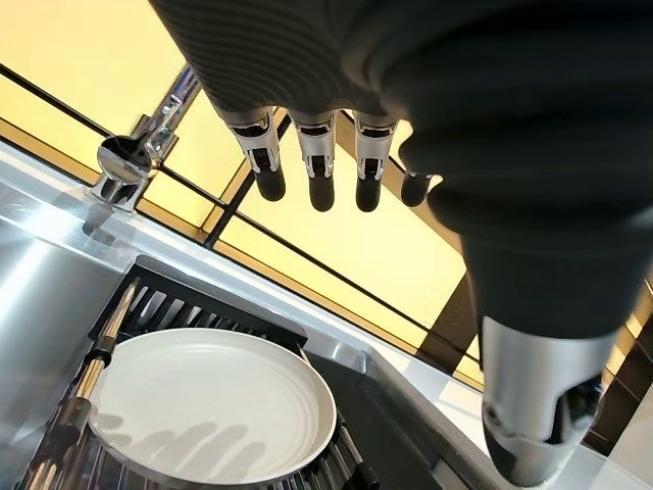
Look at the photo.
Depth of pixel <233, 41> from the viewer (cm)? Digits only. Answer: 6.6
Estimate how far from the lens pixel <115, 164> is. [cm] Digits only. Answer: 33.3
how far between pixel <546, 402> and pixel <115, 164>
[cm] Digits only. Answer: 40.0
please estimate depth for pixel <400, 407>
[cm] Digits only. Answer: 42.9
